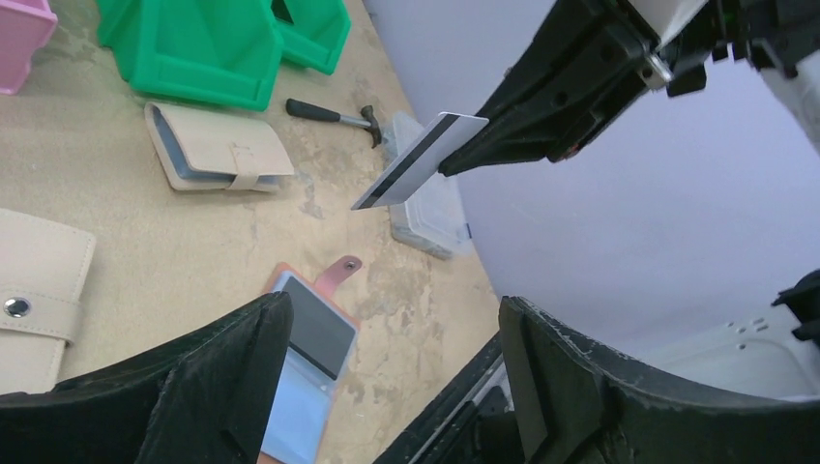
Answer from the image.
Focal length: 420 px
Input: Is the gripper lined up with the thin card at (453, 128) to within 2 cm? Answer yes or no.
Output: No.
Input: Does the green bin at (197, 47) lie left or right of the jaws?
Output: Left.
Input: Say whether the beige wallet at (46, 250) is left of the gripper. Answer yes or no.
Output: Yes.
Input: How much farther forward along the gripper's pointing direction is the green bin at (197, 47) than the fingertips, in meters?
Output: Approx. 0.321 m.
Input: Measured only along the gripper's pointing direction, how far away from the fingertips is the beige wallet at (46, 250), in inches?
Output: Approx. 2.3 in.
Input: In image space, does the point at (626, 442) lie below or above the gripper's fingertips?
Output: Below.
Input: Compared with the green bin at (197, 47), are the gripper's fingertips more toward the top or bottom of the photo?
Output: Bottom.
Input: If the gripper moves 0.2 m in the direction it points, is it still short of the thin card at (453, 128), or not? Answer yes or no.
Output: No.
